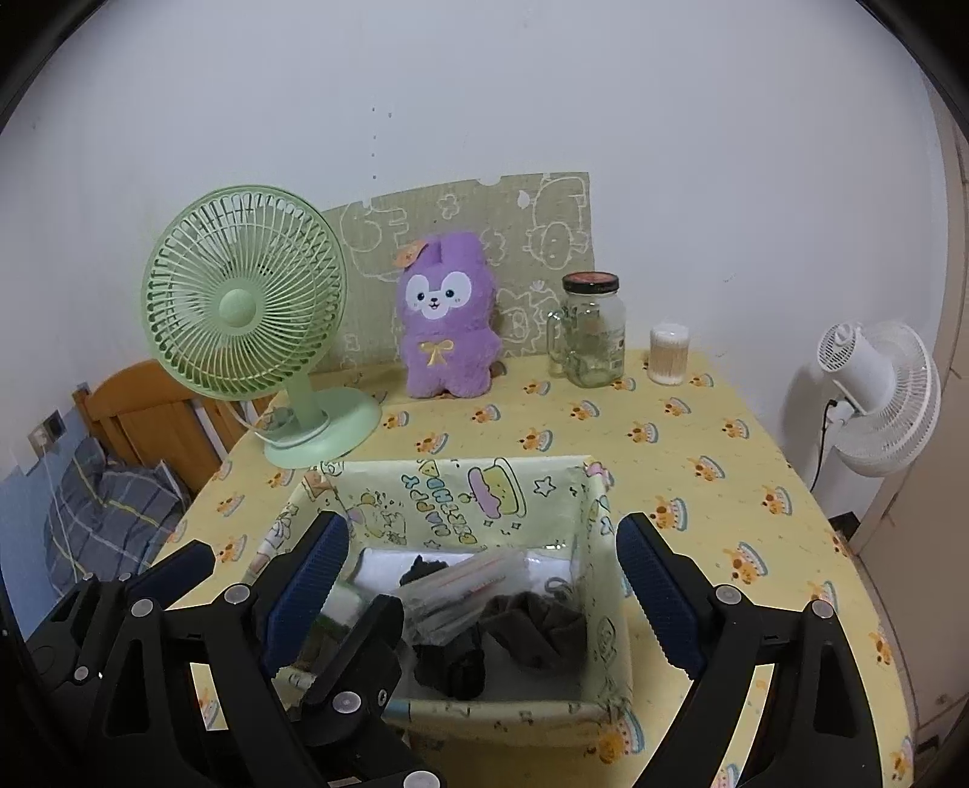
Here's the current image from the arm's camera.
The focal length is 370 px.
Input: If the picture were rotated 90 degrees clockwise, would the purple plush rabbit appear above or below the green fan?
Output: Below.
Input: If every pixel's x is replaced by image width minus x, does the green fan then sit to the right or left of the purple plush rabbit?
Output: Right.
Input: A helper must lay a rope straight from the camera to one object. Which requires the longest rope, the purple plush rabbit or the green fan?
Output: The purple plush rabbit.
